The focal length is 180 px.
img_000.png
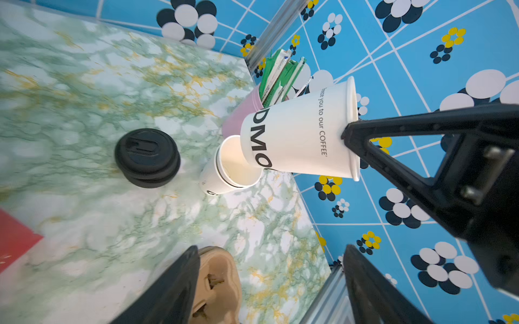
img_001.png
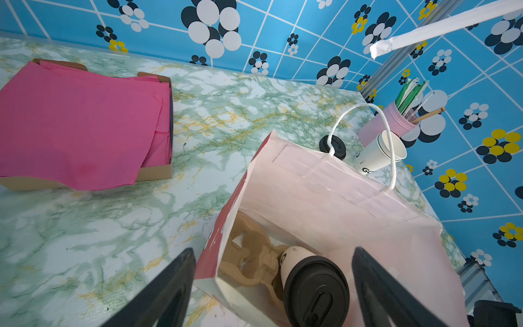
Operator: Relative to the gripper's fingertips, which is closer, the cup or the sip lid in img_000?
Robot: the cup
